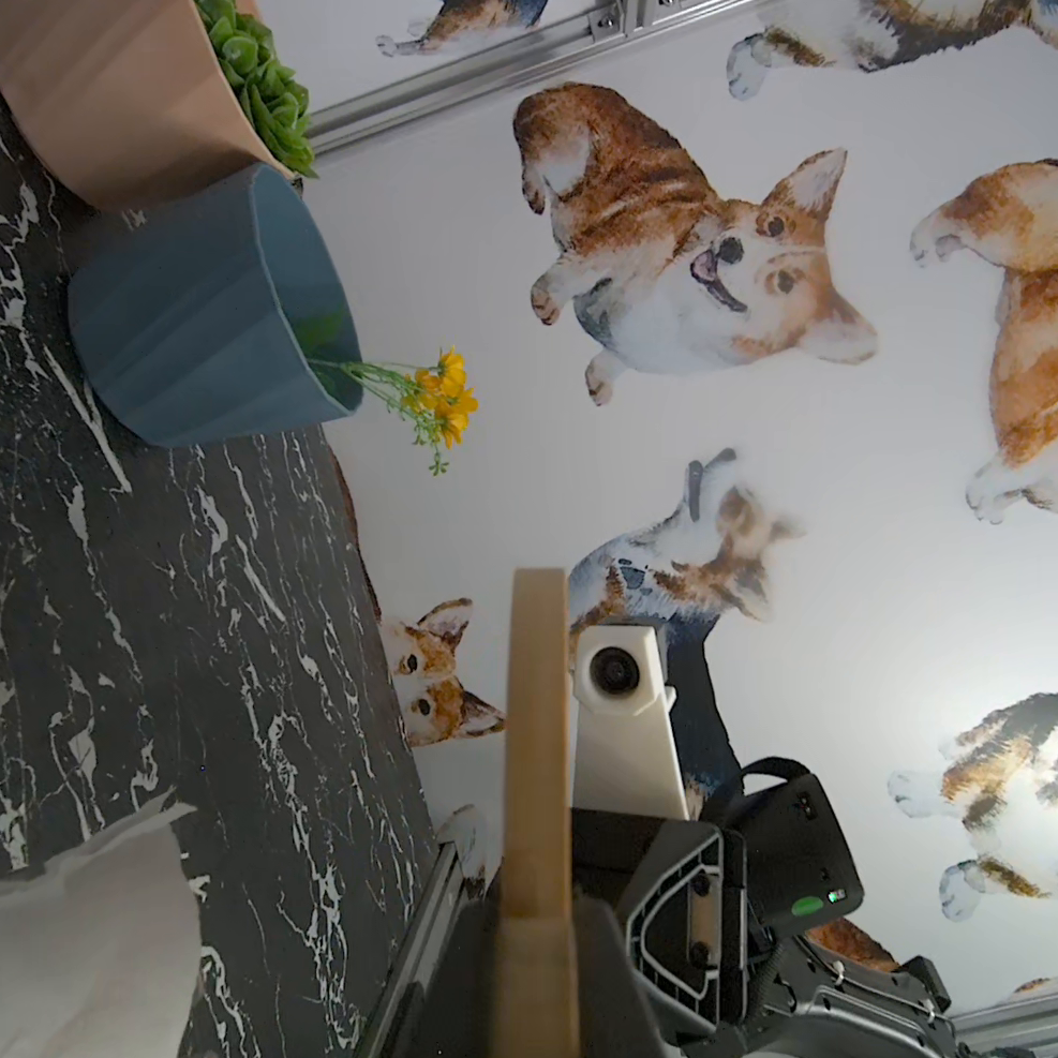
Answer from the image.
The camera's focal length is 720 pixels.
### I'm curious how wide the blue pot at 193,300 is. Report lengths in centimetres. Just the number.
16.0

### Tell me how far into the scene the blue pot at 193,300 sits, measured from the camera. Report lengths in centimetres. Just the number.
36.1

